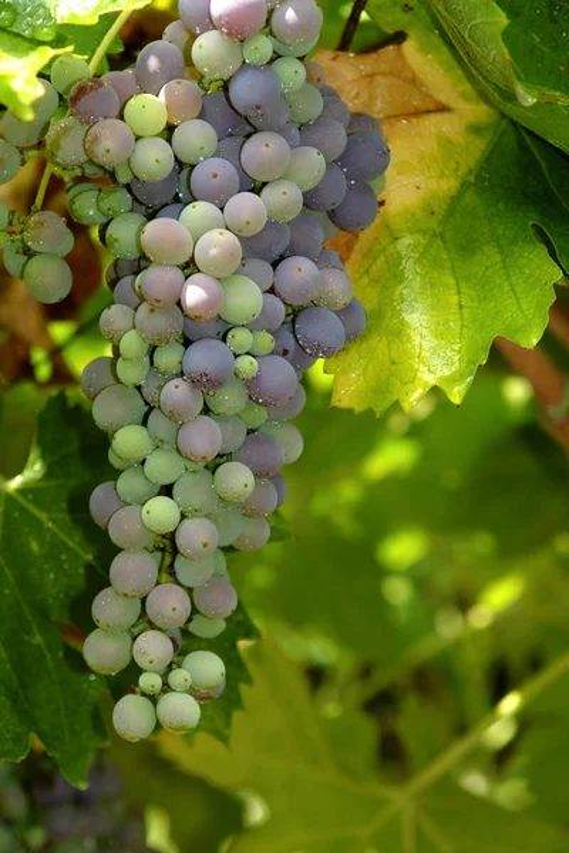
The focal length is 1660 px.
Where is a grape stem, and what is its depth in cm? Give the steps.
Pixel: (107, 41)
Endpoints: (90, 73), (127, 9)
Apparent size = sqrt((127 - 90)^2 + (73 - 9)^2) = 74 px
True size: about 2.1 cm
Depth = focal length * true size / apparent size = 1660 * 2.1 / 74 = 47.1 cm
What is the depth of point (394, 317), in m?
0.55
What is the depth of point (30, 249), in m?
0.48
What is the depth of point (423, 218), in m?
0.56
